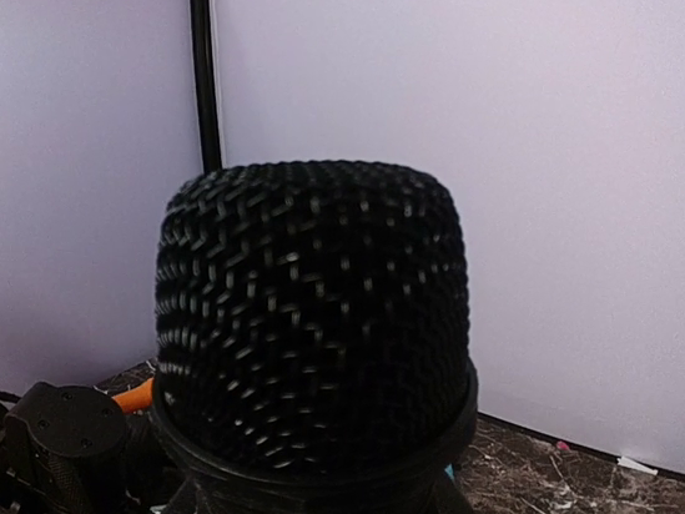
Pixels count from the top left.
How far is the spot at pixel [628, 399] from where the picture was taken? Use inches.
18.4
how far away is the spot at pixel [248, 11] from the camera in this shot
Use inches.
27.0
Going by depth from the camera, is the spot at pixel [210, 54] the nearer one relative to the spot at pixel [25, 359]?
No.
For this image, determine the depth of the spot at pixel [26, 49]. Use inches.
20.1
what is distance between the spot at pixel [55, 50] and the spot at pixel [248, 11]
Use inches.
14.1
How far into the scene is the spot at pixel [54, 141], counting from the camera? Use inches.
23.2
What's the distance to the spot at pixel [55, 50] from the camera position? Use inches.
21.6
Estimate the real-world distance between the spot at pixel [54, 141] and the spot at pixel [628, 399]. Use inches.
37.8
